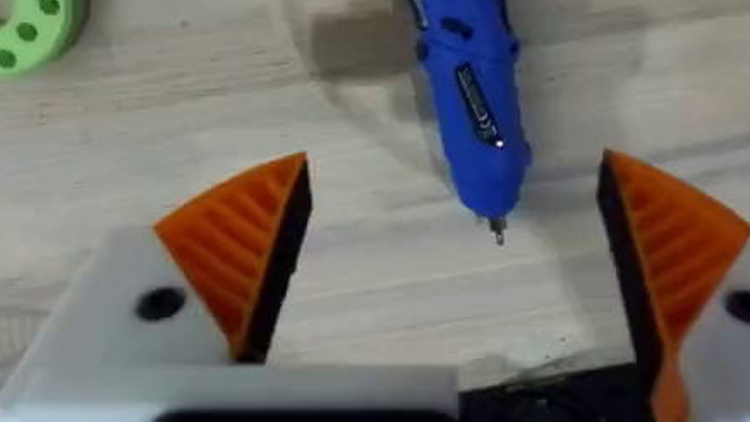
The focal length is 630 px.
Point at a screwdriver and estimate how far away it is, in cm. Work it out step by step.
Position in the image: (457, 42)
Opposite edges: (417, 49), (512, 31)
Apparent span = sqrt((512 - 417)^2 + (49 - 31)^2) = 97 px
Real span ≈ 5.0 cm
Distance from the camera = focal length * real span / apparent span = 630 * 5.0 / 97 = 32.5 cm
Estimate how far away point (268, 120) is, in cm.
36.8
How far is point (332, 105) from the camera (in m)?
0.37
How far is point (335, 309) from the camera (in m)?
0.42
